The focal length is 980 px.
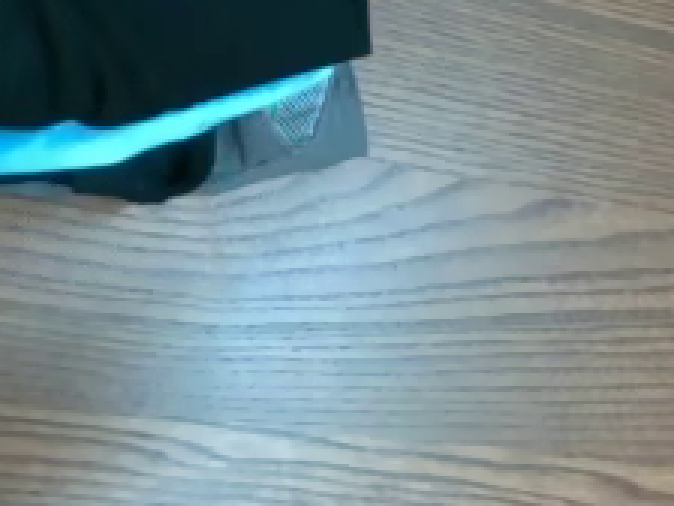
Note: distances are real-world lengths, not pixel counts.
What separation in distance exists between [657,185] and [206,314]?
0.227 metres

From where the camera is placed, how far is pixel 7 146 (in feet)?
1.002

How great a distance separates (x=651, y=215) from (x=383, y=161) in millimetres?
137

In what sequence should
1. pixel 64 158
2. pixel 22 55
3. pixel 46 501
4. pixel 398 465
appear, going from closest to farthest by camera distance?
1. pixel 22 55
2. pixel 64 158
3. pixel 46 501
4. pixel 398 465

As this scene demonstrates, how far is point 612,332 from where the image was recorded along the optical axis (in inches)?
18.04

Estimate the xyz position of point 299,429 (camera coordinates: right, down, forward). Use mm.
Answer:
(-16, 75, 414)

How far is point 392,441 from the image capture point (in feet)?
1.393

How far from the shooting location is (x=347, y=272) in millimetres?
425

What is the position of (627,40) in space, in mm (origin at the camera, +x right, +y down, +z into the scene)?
(141, -103, 472)

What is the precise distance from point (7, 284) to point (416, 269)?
0.563 feet

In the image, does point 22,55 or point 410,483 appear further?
point 410,483

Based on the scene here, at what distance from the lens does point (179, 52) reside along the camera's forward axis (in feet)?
0.922

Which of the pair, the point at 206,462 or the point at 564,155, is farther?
the point at 564,155

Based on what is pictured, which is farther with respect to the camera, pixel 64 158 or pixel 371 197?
pixel 371 197

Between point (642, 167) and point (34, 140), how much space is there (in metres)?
0.291

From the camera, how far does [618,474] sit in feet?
1.488

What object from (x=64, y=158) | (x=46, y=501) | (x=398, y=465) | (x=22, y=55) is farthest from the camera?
(x=398, y=465)

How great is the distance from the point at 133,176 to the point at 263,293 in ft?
0.327

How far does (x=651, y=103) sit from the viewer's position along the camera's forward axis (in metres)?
0.473

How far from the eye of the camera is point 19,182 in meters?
0.388

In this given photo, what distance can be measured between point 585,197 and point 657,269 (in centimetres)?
5.1

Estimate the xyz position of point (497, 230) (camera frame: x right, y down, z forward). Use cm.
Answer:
(7.4, -1.0, 44.6)

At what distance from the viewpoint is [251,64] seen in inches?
11.55
